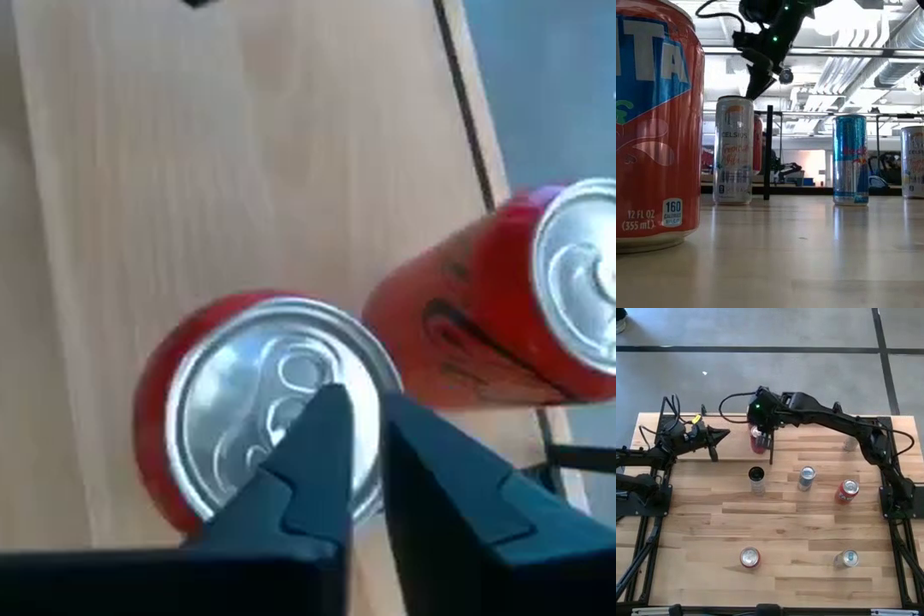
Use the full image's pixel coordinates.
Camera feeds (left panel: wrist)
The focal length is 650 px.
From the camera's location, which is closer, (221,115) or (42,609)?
(42,609)

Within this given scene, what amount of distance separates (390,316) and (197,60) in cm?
14.1

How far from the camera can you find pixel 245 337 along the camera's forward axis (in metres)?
0.136

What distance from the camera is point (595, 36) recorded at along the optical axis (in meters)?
1.541

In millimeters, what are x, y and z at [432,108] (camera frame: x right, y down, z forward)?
(60, -96, 309)

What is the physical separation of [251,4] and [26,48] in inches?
3.91

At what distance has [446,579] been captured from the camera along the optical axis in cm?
6.9

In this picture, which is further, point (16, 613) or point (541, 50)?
point (541, 50)

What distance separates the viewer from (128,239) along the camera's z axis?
0.851 feet

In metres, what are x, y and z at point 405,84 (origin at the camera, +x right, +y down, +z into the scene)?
(0.047, -0.107, 0.307)

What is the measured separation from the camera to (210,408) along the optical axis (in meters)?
0.129

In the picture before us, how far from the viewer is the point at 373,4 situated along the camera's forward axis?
1.018 feet

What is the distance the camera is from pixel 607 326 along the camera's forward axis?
16.4 centimetres

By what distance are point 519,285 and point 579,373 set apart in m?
0.027

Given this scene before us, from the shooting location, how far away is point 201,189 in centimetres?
27.1

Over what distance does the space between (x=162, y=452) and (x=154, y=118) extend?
0.613 ft

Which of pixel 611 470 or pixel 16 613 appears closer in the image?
pixel 16 613
